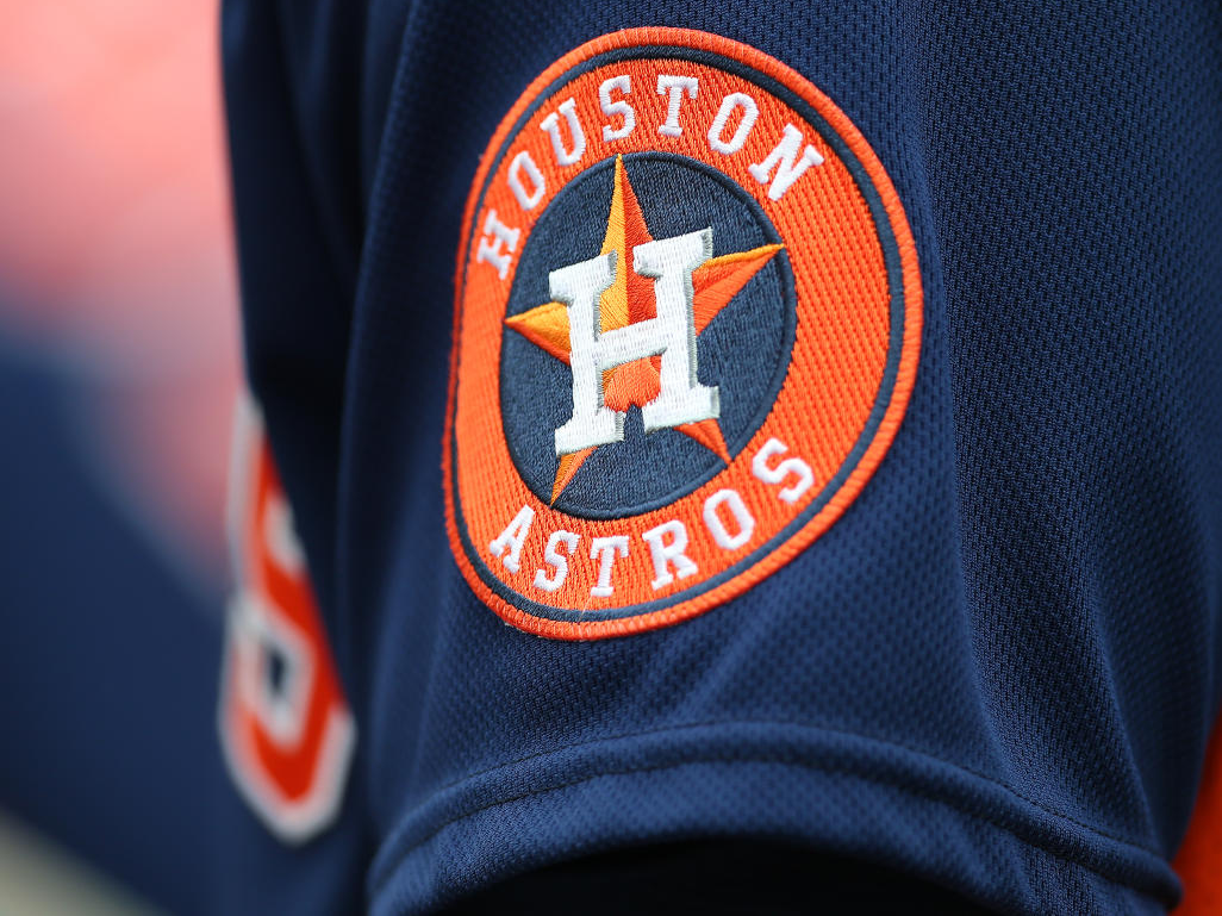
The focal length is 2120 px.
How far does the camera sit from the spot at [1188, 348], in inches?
12.9in

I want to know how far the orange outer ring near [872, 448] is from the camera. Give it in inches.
11.8in

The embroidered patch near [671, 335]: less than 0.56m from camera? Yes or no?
yes

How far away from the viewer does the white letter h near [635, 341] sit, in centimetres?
31.5cm

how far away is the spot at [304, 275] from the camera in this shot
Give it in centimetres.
43.0cm

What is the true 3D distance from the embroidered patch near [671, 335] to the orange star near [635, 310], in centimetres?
0.7cm

